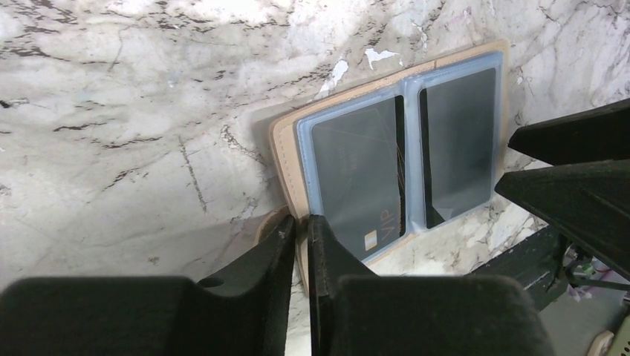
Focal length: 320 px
Of the two, the point at [424, 19] and the point at [530, 93], the one nearest the camera is the point at [424, 19].
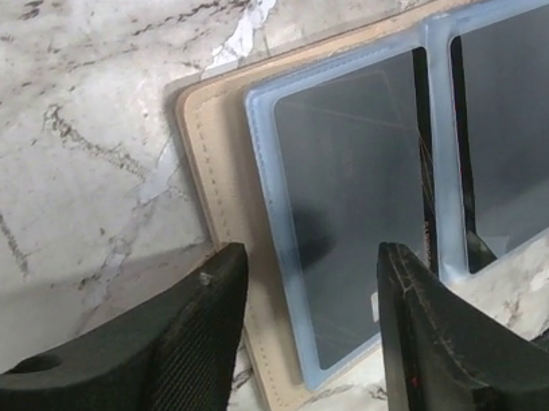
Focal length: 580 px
Of the two, the point at [464, 39] and the point at [534, 108], the one nearest the camera is the point at [464, 39].
